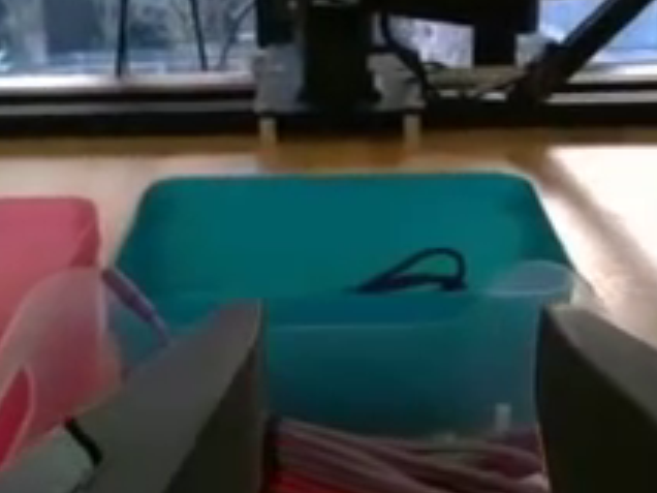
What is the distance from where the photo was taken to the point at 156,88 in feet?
2.71

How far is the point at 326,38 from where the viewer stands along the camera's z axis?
2.404 ft

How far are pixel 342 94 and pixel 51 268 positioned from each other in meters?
0.33

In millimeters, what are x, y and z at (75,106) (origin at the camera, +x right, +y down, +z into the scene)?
(-201, -111, 785)

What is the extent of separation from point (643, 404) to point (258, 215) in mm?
412

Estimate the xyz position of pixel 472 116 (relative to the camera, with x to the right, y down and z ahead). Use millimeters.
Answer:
(108, -99, 757)

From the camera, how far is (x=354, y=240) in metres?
0.49

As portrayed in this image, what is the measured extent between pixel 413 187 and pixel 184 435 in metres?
0.42

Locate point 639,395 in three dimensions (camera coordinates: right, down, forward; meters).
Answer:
(0.025, 0.012, 0.083)

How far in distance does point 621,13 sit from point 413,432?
451mm

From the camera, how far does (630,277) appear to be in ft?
1.75

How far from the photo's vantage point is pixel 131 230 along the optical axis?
0.45m

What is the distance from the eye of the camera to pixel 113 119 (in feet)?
2.51

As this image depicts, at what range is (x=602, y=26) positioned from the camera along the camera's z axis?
73.2 centimetres

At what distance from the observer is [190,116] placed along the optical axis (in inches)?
30.14

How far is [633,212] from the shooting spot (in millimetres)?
610

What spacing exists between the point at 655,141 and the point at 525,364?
1.331 ft
